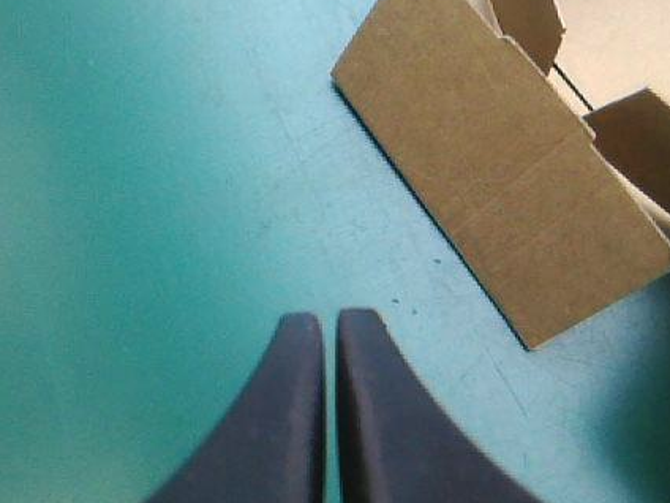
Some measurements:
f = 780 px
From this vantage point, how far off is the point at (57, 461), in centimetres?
Depth: 39.4 centimetres.
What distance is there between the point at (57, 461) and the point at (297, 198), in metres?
I'd say 0.174 metres.
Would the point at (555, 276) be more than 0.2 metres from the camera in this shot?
Yes
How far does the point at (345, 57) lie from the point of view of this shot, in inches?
That's 16.1 inches.
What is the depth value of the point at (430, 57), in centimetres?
It's about 36.4 centimetres away.
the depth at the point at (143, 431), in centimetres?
39.5 centimetres from the camera.
